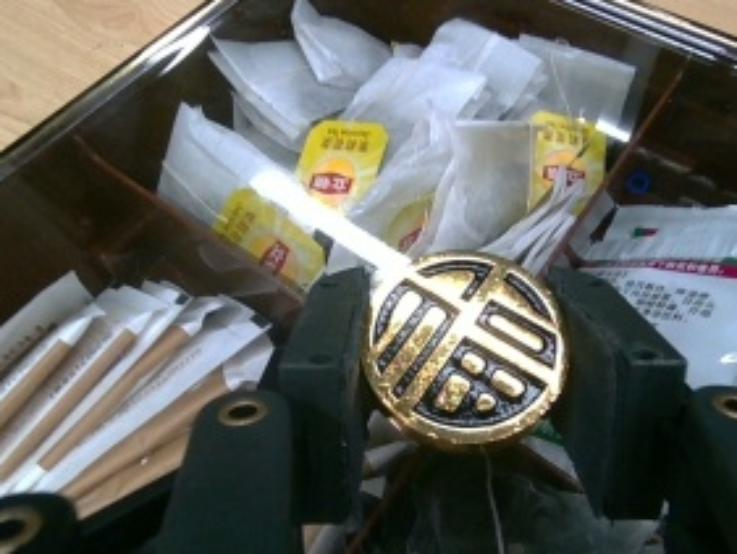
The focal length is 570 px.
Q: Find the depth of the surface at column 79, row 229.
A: About 0.169 meters
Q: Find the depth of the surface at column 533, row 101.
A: About 0.171 meters
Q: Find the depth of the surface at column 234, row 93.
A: About 0.178 meters
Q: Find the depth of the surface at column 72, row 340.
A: About 0.147 meters
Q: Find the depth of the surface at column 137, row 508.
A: About 0.063 meters
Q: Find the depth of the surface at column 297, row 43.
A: About 0.193 meters
